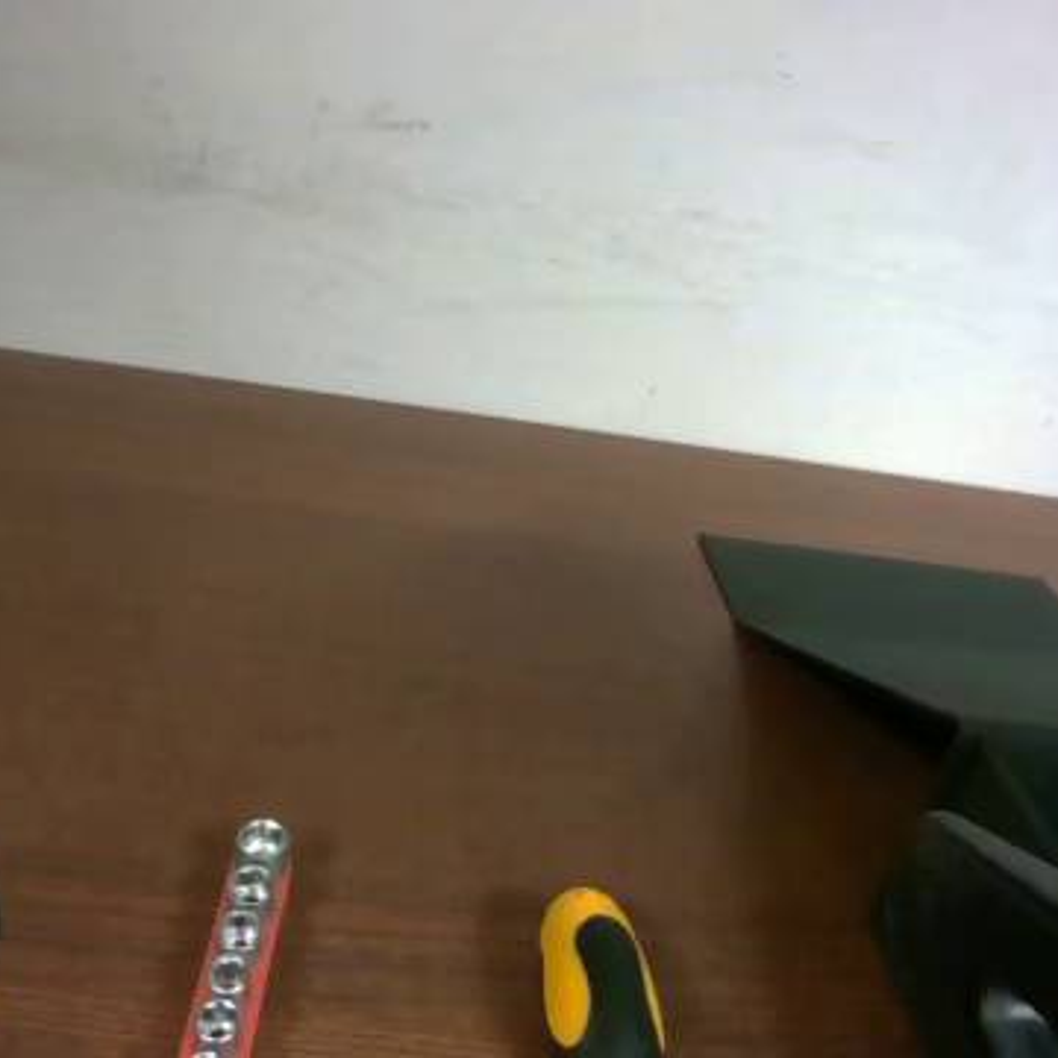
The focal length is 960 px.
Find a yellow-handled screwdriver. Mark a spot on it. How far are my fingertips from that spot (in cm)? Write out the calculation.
Where the fingertips would meet: at (441, 869), depth ≈ 9.5 cm
Yellow-handled screwdriver: at (601, 985), depth ≈ 24.3 cm
Forward = object depth - fingertip depth = 24.3 - 9.5 = 14.8 cm
Right of the fingertips ≈ 3.9 cm
Down from the fingertips ≈ 8.2 cm
Distance = √(forward² + right² + down²) = √(14.8² + 3.9² + 8.2²) = 17.4 cm
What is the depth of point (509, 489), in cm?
54.8
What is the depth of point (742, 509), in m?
0.571
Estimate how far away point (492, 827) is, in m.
0.325
